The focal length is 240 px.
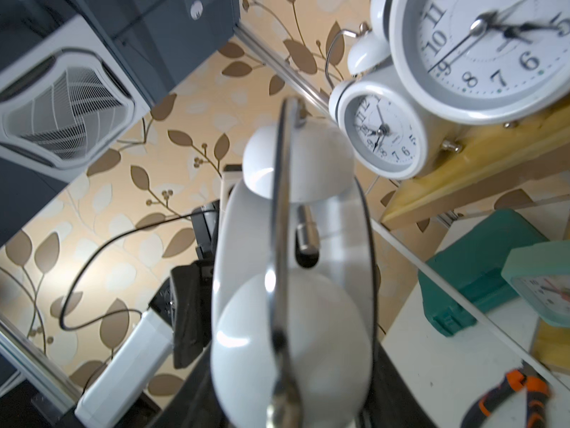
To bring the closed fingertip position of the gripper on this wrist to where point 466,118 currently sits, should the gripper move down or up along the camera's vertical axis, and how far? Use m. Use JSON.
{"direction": "up", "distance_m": 0.095}

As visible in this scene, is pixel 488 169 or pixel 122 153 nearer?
pixel 488 169

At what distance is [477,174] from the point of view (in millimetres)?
126

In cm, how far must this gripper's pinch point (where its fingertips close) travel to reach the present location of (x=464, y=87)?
14.2

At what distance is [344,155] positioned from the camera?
0.082 meters

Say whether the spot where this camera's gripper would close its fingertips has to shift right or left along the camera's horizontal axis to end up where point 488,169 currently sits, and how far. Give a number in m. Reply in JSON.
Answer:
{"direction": "right", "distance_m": 0.102}

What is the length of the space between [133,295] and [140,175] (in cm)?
33.5

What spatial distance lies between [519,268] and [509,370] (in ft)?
0.917

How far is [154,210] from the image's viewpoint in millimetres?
739

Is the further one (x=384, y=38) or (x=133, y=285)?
(x=133, y=285)

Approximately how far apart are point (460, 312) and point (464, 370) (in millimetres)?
90

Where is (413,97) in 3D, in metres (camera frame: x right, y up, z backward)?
(0.082, 0.069, -0.149)

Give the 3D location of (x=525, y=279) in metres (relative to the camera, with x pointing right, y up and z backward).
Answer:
(0.206, -0.052, -0.202)

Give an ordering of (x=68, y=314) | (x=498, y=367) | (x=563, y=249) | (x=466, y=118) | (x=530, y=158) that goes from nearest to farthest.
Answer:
1. (x=530, y=158)
2. (x=466, y=118)
3. (x=563, y=249)
4. (x=498, y=367)
5. (x=68, y=314)

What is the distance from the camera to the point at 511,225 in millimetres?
463

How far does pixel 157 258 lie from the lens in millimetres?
722

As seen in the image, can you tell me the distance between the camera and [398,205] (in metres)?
0.198

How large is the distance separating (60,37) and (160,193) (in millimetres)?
1193

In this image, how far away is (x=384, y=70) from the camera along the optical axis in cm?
15.6

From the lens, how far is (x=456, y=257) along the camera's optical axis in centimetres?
54.0

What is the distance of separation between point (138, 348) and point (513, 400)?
0.528 meters

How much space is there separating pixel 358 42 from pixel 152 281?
767 millimetres

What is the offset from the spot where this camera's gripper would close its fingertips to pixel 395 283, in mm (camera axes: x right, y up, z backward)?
(352, -155, -664)

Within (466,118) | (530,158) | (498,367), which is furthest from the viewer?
(498,367)

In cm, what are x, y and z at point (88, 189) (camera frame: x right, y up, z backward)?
(-59.5, 7.0, -73.1)

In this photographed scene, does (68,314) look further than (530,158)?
Yes

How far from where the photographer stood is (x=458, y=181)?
0.460 ft
